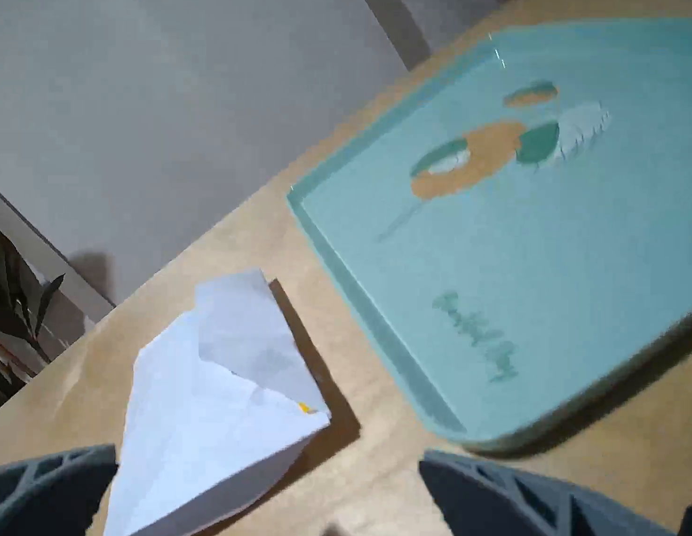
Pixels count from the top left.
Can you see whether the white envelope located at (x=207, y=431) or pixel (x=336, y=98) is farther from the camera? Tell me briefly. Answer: I'd go with pixel (x=336, y=98).
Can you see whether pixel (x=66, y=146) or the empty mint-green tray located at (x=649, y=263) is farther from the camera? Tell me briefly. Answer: I'd go with pixel (x=66, y=146).
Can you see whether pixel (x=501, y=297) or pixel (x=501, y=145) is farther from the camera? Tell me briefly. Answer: I'd go with pixel (x=501, y=145).
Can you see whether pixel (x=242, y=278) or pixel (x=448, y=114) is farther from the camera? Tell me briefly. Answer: I'd go with pixel (x=448, y=114).
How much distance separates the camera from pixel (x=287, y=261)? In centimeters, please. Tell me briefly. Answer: Around 33.9 cm.
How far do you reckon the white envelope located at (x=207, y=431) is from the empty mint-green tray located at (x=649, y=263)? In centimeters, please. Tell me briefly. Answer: Looks like 17.5 cm.
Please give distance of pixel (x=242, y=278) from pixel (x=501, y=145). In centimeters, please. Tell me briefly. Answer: Around 17.4 cm.
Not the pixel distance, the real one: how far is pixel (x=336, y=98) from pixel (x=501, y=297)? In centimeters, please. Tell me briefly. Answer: My estimate is 132.8 cm.
